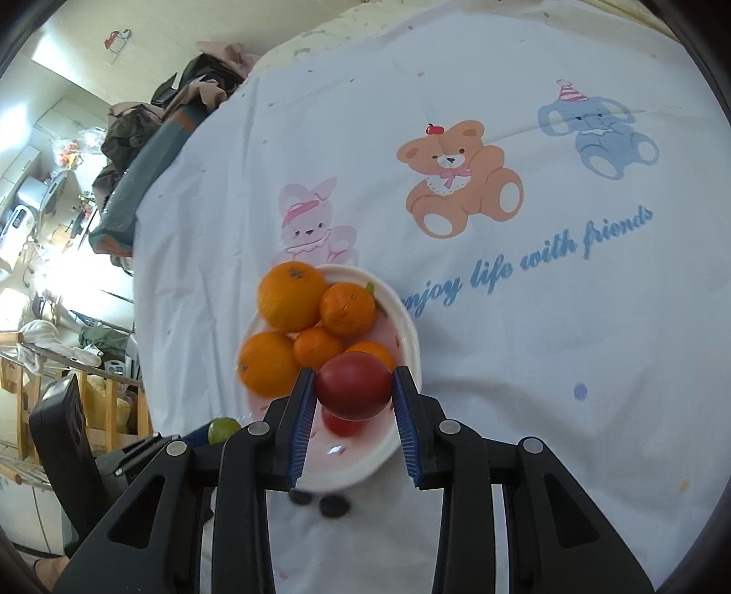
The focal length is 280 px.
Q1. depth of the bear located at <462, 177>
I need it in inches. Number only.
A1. 8.5

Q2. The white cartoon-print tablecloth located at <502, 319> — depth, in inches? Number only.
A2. 6.8

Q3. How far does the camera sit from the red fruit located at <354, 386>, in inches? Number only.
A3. 4.3

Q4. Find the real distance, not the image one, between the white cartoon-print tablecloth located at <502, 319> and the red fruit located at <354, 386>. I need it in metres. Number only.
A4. 0.121

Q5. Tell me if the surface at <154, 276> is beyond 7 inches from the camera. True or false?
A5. True.

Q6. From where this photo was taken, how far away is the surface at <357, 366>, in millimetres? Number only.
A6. 111

